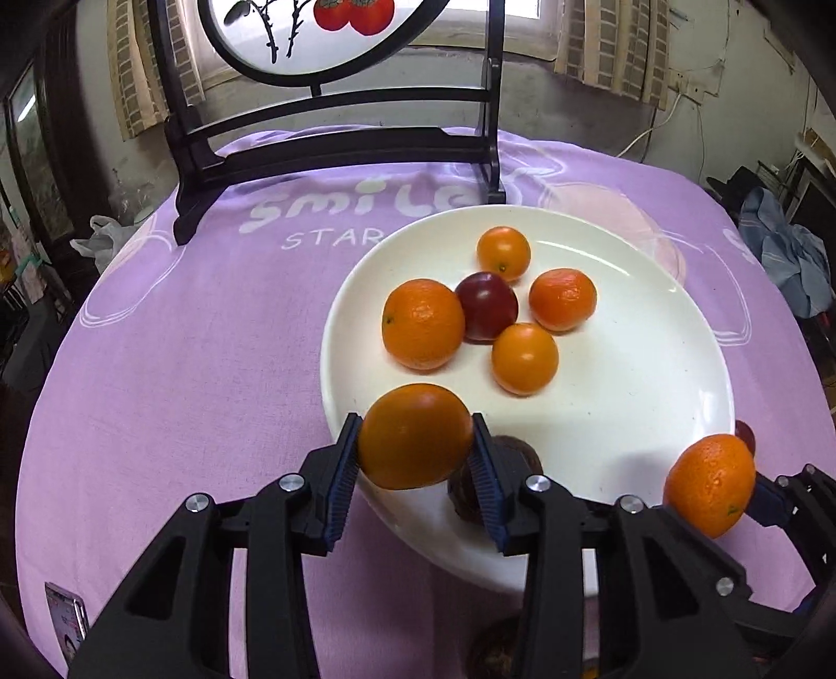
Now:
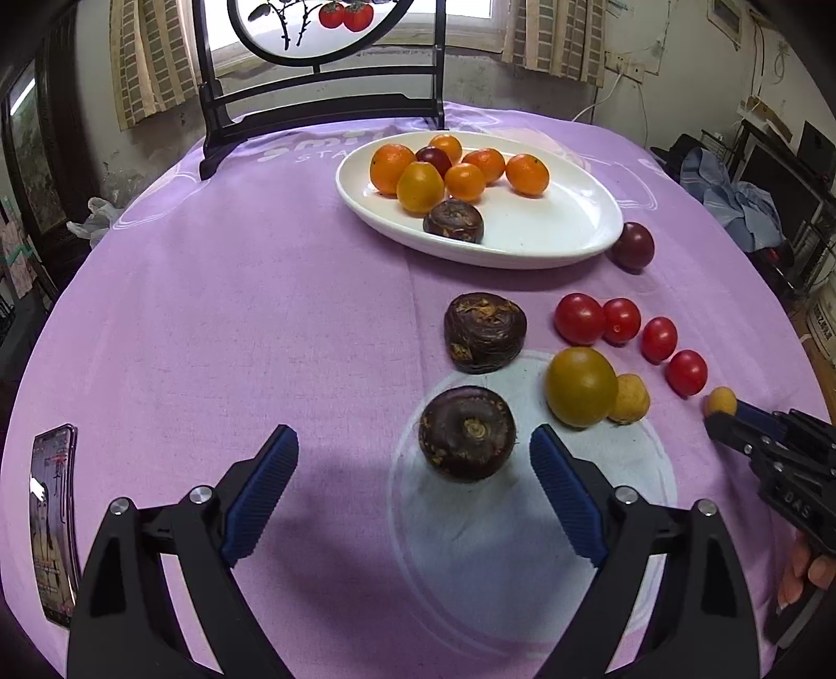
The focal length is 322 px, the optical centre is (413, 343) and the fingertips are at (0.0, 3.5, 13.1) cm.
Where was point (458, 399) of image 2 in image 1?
out of view
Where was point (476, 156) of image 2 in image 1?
[557, 289]
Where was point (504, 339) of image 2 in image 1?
out of view
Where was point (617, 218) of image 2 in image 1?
[729, 414]
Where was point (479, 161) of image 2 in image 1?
[563, 303]
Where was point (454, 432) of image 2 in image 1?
out of view
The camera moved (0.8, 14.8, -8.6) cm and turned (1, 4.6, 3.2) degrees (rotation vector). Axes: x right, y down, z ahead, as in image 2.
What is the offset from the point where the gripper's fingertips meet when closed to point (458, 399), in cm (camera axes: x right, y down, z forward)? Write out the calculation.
In image 1: out of view, so can't triangulate
Estimated depth ≈ 13.7 cm
Right of the camera = (x - centre x) · depth / focal length = (458 - 413) · 13.7 / 322 = 1.9 cm
Down from the camera = (y - centre y) · depth / focal length = (399 - 343) · 13.7 / 322 = 2.4 cm
From the fingertips = (right, down, depth) - fingertips = (1.9, 2.4, 13.7) - (0.0, 3.5, 13.1) = (1.9, -1.1, 0.6) cm
Would the fingertips close on that exact spot? maybe
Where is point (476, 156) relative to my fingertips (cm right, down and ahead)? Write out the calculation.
In image 1: (557, 289)
Lens distortion: too large to triangulate
Estimated depth ≈ 26.4 cm
Right of the camera ≈ 6.0 cm
Down from the camera ≈ -17.8 cm
From the fingertips = (right, down, depth) - fingertips = (6.0, -17.8, 26.4) - (0.0, 3.5, 13.1) = (6.0, -21.3, 13.3) cm
Would the fingertips close on that exact spot? no
